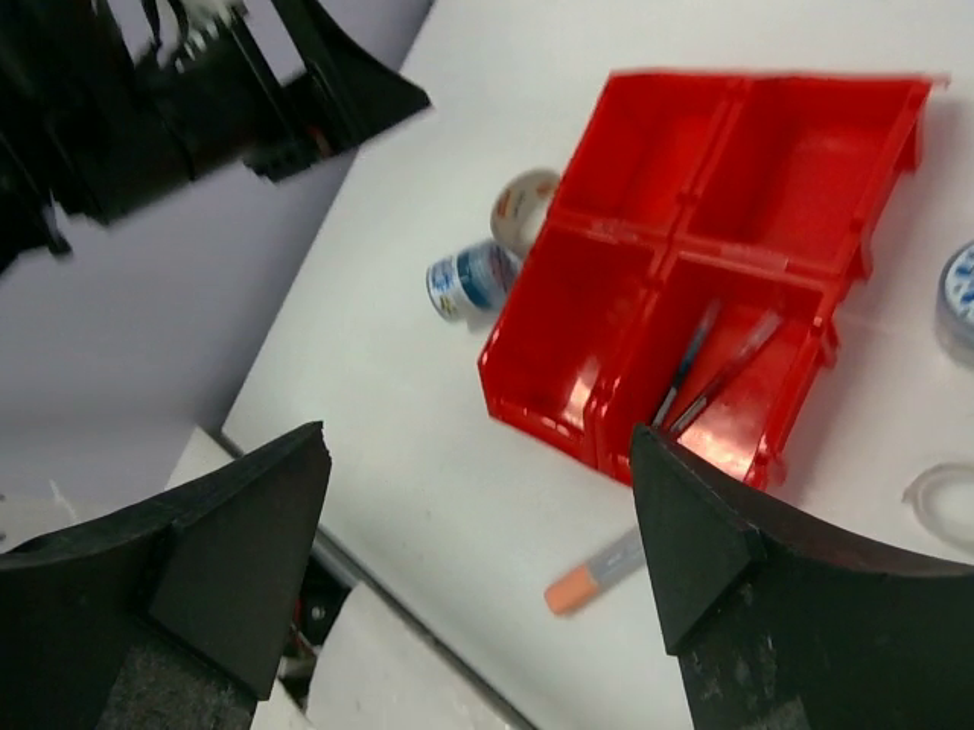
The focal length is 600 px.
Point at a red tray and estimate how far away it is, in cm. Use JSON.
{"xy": [735, 190], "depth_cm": 46.4}
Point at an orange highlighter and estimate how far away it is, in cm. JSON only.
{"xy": [620, 558], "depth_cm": 46.1}
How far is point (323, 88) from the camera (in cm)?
33.9
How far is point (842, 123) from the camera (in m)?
0.46
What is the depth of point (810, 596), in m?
0.06
